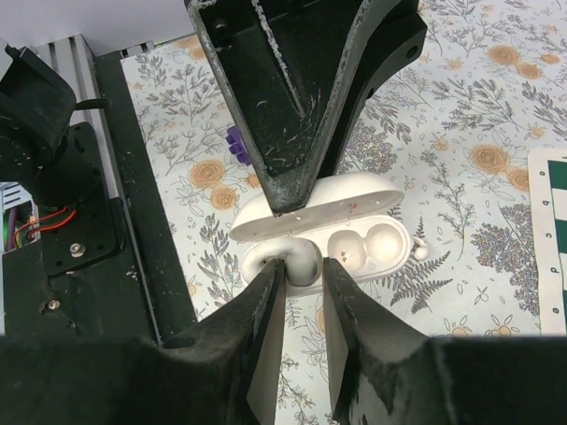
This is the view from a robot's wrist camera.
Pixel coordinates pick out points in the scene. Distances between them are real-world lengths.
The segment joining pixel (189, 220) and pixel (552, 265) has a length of 34.4 cm.
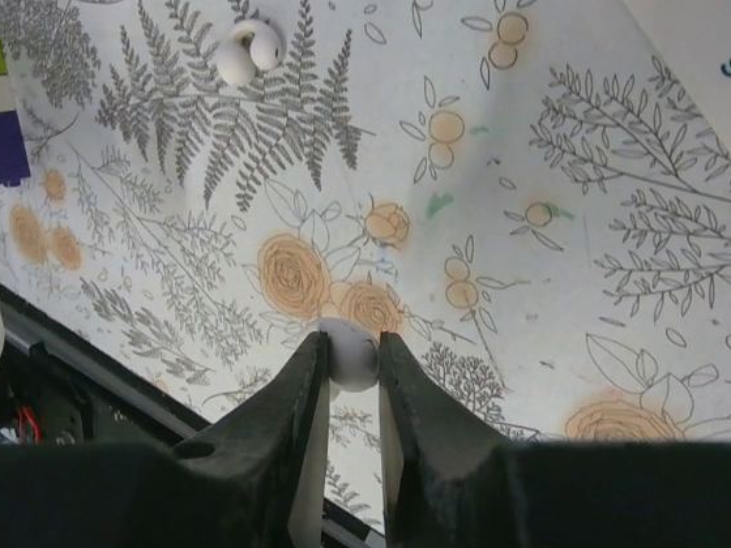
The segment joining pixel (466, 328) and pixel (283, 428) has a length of 14.1 cm.
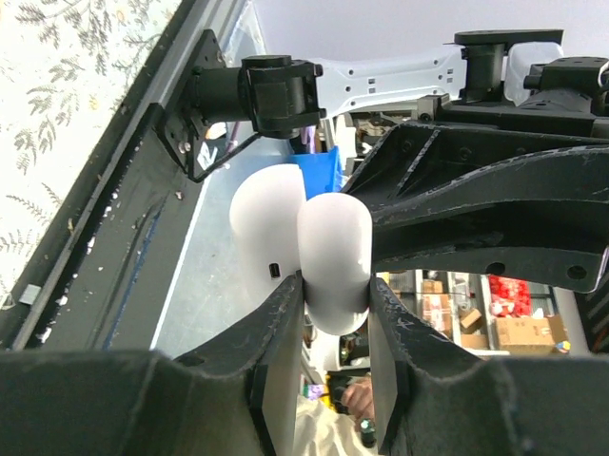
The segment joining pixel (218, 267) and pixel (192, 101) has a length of 21.8 cm.
